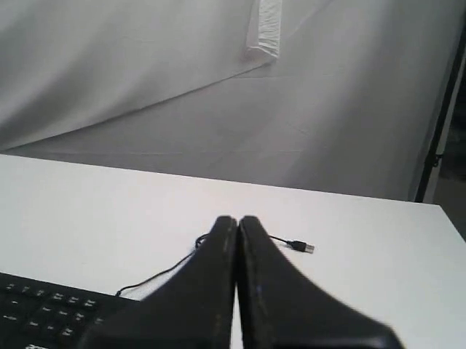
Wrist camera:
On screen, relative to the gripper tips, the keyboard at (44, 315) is lower.
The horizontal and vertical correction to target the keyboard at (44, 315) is 18.2 centimetres to the left and 19.2 centimetres down.
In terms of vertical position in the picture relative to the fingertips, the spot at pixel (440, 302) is further down.
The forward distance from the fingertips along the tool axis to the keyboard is 17.9 centimetres.
